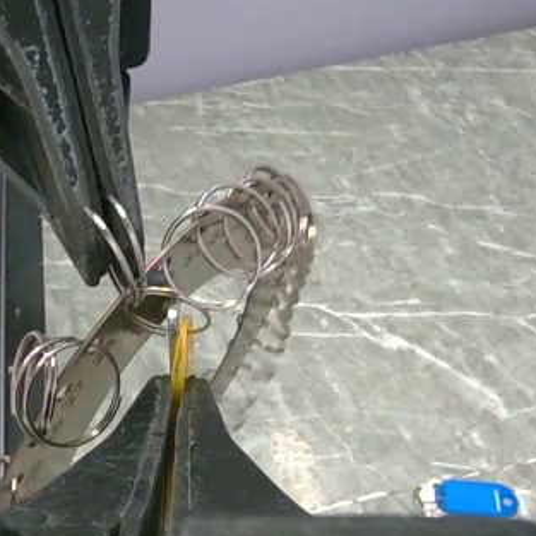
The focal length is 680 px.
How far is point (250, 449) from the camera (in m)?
0.456
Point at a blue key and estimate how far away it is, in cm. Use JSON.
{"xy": [475, 499], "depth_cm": 41.1}
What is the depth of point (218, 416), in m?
0.118
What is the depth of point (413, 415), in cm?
46.0
